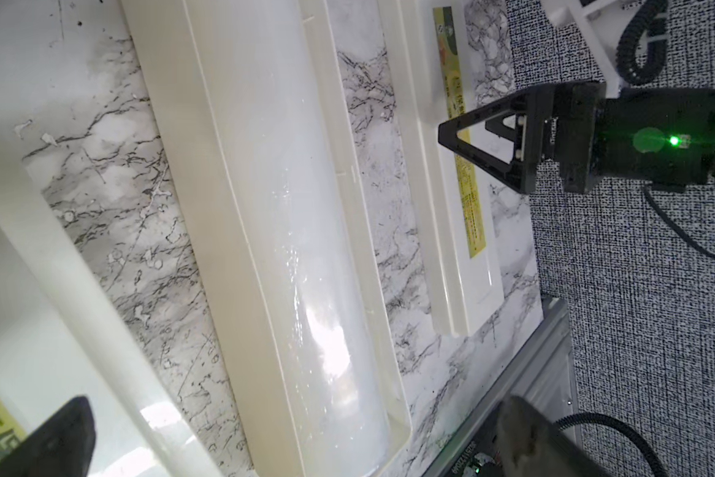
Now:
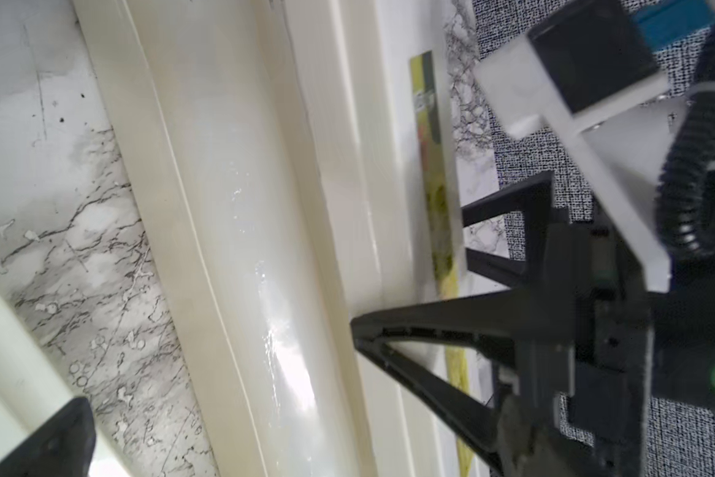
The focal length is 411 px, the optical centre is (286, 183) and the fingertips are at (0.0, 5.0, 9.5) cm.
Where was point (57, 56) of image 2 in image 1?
out of view
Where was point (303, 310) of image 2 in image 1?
[329, 229]
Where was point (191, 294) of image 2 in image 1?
[211, 215]
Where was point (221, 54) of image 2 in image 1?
out of view
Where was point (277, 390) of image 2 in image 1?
[299, 308]
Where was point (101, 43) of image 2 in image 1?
out of view
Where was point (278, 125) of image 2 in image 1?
[303, 33]
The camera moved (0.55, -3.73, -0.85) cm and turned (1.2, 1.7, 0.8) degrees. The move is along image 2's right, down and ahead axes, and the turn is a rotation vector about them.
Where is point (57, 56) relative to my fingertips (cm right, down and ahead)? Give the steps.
In image 1: out of view, so can't triangulate
Estimated depth: about 20.6 cm
Right of the camera: about -11.5 cm
Down from the camera: about -6.0 cm
Offset = (right, down, depth) - fingertips = (-11.5, -6.0, 20.6) - (0.0, 5.0, 9.5) = (-11.5, -11.0, 11.1) cm
Between the fingers? no
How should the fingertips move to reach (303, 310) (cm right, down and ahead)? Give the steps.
In image 1: (329, 229)
Lens distortion: small
With the camera's turn undone = (329, 229) rotated by (-1.2, -1.7, -0.8) degrees = (317, 237)
Shift in y = 237 - 310 = -73 px
Pixels from centre = 237 - 183 = 54 px
Depth = (focal length * move down - pixels from centre * move ahead) / shift = (411 * (-3.73) - 54 * (-0.85)) / (-73) = (-1533.03 - (-45.9)) / (-73) = -1487.13 / (-73) = 20.4 cm
Right of the camera: about 0.9 cm
Down from the camera: about 5.9 cm
Offset = (right, down, depth) - fingertips = (0.9, 5.9, 20.4) - (0.0, 5.0, 9.5) = (0.9, 0.9, 10.9) cm
Between the fingers? no
